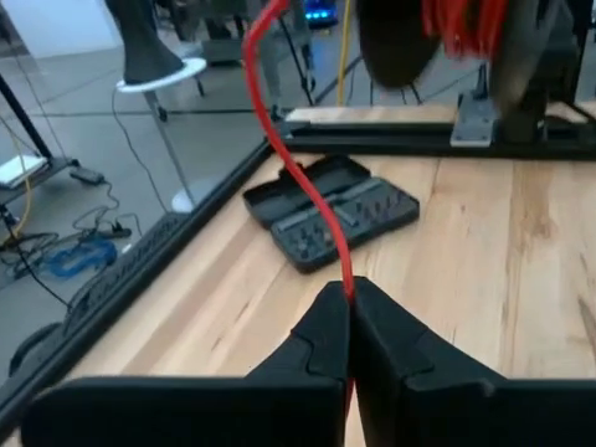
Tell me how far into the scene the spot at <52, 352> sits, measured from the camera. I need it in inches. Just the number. 15.1
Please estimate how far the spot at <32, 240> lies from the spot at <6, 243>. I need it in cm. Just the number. 14.7
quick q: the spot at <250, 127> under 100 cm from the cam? No.
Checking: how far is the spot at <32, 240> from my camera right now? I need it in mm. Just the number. 2208
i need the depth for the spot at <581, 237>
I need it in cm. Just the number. 38.0
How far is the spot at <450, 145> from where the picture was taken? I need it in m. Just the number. 0.540
